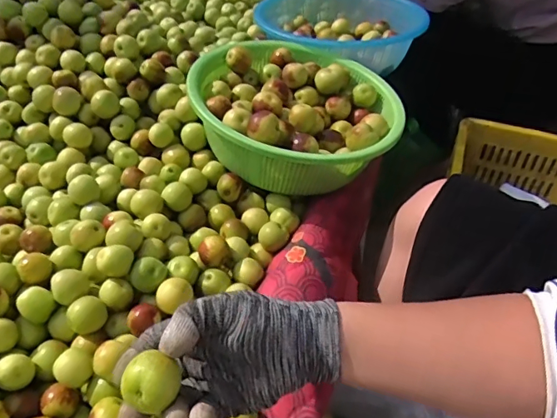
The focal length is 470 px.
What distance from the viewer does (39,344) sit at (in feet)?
1.476

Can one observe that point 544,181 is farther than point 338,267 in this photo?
Yes

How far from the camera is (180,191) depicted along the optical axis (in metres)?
0.557

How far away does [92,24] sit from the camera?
2.334 feet

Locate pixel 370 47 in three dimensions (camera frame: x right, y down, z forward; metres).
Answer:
(0.140, -0.247, 0.723)

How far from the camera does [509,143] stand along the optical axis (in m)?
0.962

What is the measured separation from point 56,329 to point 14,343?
3.6 cm

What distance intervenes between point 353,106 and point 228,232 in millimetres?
260

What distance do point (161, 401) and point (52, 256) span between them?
0.869 ft

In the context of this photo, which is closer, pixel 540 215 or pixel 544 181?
pixel 540 215

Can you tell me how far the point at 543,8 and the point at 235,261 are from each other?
78.7 cm

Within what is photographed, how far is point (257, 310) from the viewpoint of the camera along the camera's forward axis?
0.313 m

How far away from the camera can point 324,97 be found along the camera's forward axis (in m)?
0.662

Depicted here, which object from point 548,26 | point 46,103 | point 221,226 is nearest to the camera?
point 221,226

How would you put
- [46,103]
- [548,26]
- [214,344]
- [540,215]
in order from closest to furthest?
[214,344], [540,215], [46,103], [548,26]

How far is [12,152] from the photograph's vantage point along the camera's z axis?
607 mm

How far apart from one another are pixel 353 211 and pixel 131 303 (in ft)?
1.061

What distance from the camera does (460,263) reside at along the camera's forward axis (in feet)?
1.449

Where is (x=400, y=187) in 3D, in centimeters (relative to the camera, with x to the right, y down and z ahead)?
(28.2, -4.9, 108.9)

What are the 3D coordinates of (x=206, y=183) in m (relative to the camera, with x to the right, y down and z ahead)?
(-0.090, -0.031, 0.584)

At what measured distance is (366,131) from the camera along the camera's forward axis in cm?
55.8

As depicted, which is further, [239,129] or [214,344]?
[239,129]

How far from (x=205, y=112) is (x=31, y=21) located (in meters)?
0.379
